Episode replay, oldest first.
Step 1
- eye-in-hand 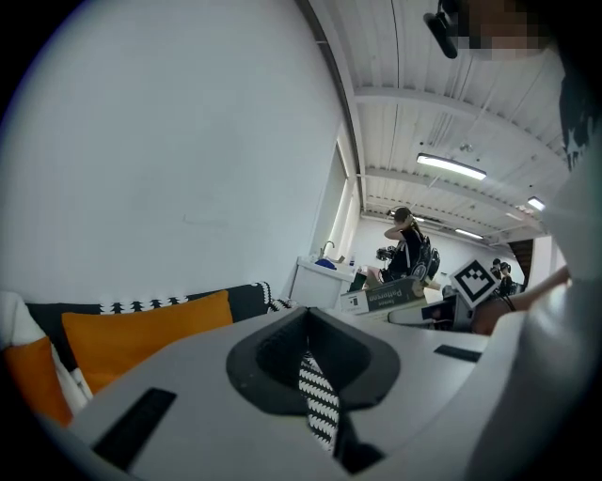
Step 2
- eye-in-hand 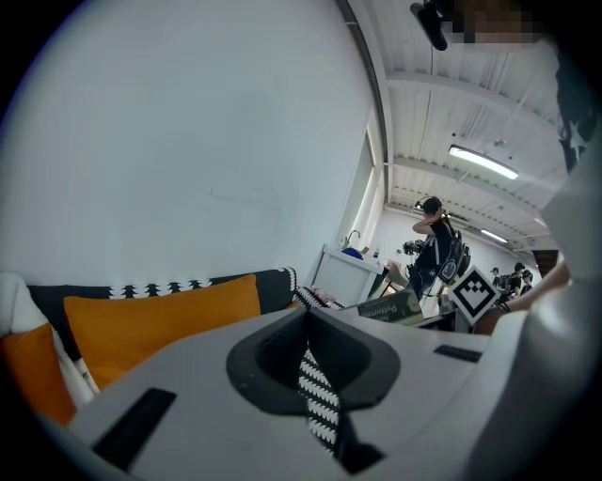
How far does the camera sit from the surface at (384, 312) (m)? roughly 0.23 meters
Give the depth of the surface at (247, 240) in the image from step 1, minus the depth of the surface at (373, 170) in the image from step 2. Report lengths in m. -1.91 meters
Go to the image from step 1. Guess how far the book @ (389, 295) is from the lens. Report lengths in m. roughly 0.25 meters
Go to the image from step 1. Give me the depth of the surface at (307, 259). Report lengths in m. roughly 1.28 meters
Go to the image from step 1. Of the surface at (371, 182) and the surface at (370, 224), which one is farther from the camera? the surface at (370, 224)
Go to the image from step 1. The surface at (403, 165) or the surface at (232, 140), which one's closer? the surface at (232, 140)
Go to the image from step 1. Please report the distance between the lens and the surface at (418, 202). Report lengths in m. roughly 3.43 meters
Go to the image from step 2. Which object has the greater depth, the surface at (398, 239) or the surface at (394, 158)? the surface at (398, 239)
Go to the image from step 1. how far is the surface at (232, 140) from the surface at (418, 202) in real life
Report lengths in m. roughly 4.78 meters
